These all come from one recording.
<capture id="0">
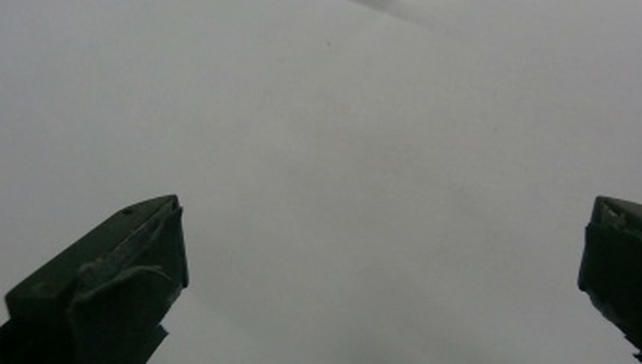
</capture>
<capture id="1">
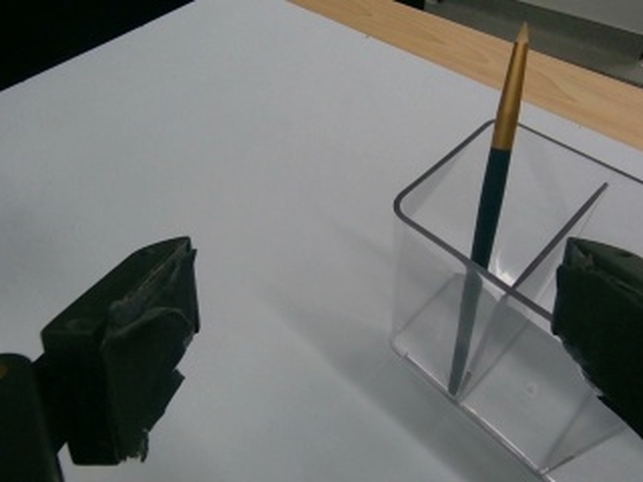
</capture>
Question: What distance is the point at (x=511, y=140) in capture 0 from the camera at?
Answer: The range from the camera to the point at (x=511, y=140) in capture 0 is 0.213 meters.

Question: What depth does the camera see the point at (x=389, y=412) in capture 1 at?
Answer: Looking through the camera, the point at (x=389, y=412) in capture 1 is about 0.196 meters away.

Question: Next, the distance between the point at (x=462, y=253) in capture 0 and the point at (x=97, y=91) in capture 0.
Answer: The straight-line distance between the point at (x=462, y=253) in capture 0 and the point at (x=97, y=91) in capture 0 is 0.220 meters.

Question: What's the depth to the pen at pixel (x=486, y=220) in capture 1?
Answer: Looking through the camera, the pen at pixel (x=486, y=220) in capture 1 is about 0.164 meters away.

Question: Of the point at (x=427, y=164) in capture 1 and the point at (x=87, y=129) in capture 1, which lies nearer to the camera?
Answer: Between the point at (x=427, y=164) in capture 1 and the point at (x=87, y=129) in capture 1, the lens is nearest to the point at (x=427, y=164) in capture 1.

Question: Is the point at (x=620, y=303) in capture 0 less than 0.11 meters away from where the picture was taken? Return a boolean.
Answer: true

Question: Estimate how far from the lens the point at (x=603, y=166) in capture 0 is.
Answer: The depth of the point at (x=603, y=166) in capture 0 is 0.202 meters.

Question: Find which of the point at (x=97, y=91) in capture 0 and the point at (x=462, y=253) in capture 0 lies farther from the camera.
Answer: Looking at the point at (x=97, y=91) in capture 0 and the point at (x=462, y=253) in capture 0, the one further back is the point at (x=97, y=91) in capture 0.

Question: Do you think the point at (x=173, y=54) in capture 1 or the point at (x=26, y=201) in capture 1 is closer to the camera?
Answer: For the point at (x=173, y=54) in capture 1 versus the point at (x=26, y=201) in capture 1, closer to the camera is the point at (x=26, y=201) in capture 1.

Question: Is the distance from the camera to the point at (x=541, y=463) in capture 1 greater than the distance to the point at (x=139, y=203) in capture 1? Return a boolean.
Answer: false

